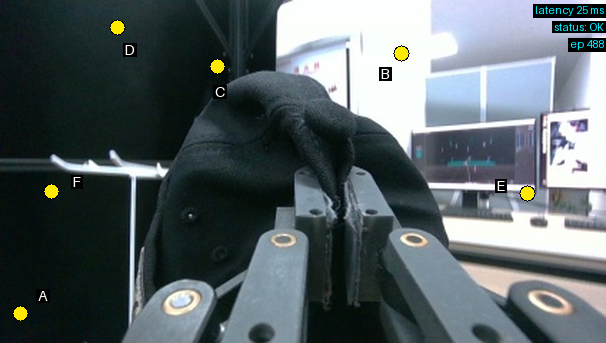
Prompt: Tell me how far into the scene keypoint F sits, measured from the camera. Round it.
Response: About 1.2 m

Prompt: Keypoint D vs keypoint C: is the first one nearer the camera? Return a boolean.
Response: True

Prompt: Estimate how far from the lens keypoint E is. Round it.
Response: About 1.5 m

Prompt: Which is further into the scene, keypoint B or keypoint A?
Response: Keypoint B

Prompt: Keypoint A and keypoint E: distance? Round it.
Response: About 2.1 m

